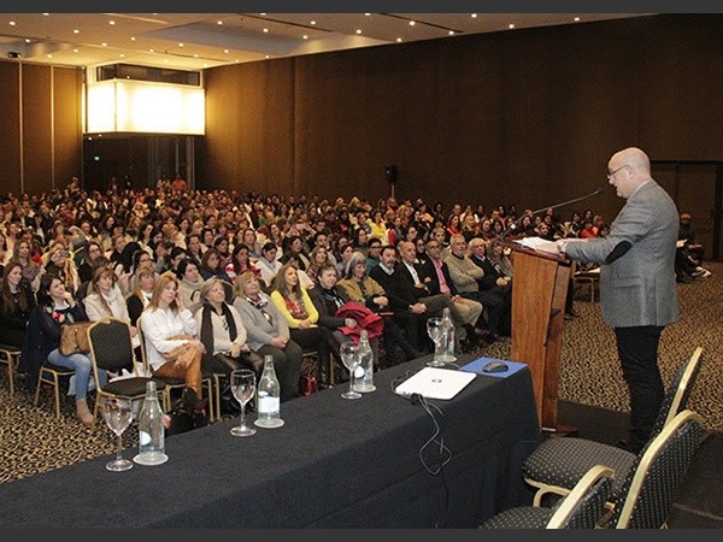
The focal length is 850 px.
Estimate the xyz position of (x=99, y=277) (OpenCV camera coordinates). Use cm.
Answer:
(-202, 5, 647)

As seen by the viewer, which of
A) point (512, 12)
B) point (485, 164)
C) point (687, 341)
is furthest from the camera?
point (485, 164)

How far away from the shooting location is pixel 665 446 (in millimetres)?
2540

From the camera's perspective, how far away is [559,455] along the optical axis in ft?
12.2

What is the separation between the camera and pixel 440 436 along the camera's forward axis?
11.0ft

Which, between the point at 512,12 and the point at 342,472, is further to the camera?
the point at 512,12

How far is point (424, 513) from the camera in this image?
326cm

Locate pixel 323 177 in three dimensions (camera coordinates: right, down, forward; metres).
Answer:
(-1.01, -2.49, 22.59)

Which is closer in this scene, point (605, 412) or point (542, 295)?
point (542, 295)

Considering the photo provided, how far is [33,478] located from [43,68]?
2372 cm

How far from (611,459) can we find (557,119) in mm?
15384

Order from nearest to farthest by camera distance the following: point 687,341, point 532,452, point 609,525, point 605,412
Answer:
point 609,525 → point 532,452 → point 605,412 → point 687,341

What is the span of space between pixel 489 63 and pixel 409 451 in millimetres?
16982

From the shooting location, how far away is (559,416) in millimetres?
5940

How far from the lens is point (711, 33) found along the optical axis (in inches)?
637

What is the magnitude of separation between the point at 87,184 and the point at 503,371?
2349 centimetres

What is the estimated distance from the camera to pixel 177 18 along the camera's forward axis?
1653 cm

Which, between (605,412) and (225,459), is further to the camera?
(605,412)

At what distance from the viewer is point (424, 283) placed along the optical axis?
8389 millimetres

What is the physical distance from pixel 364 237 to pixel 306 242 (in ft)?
2.51

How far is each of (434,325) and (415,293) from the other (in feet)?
12.0

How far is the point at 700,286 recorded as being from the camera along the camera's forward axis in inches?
517

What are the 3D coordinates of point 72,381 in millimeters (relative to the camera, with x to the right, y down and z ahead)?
(-2038, 779, 5922)
